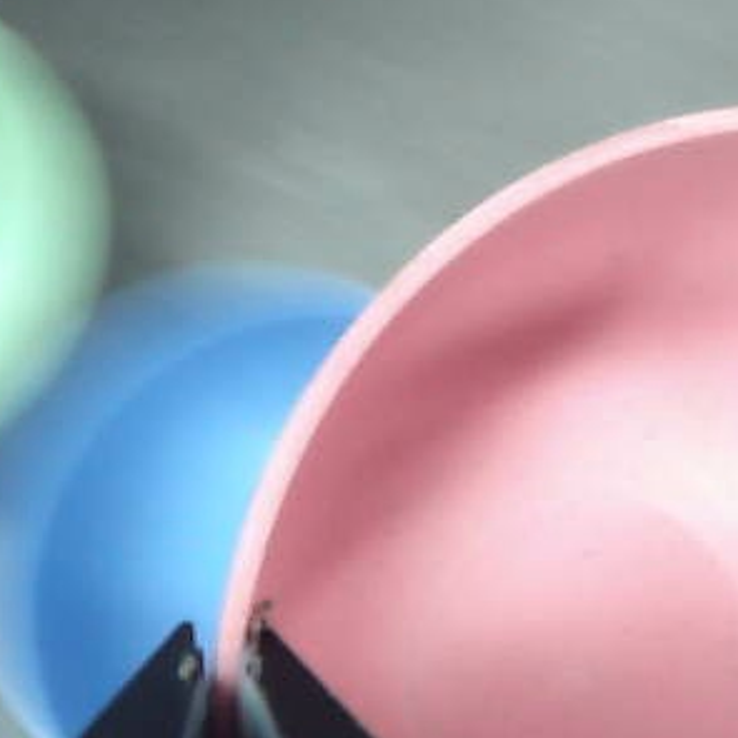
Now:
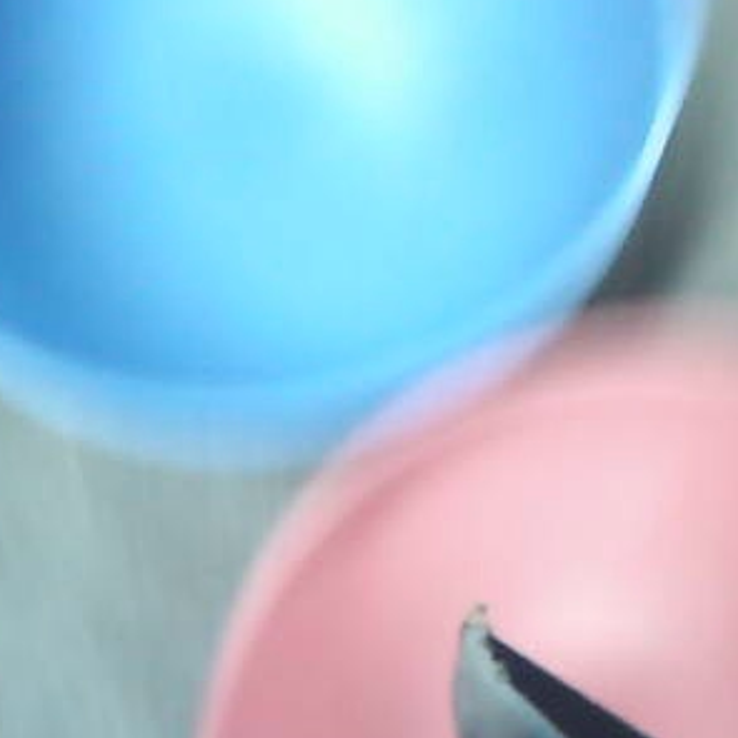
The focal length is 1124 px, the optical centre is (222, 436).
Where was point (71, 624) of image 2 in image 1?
out of view
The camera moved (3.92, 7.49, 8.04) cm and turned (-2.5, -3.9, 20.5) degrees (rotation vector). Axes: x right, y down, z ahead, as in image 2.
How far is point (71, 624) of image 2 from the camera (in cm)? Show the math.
Same point in image 1: out of view, so can't triangulate
Depth by eye ≈ 24.1 cm
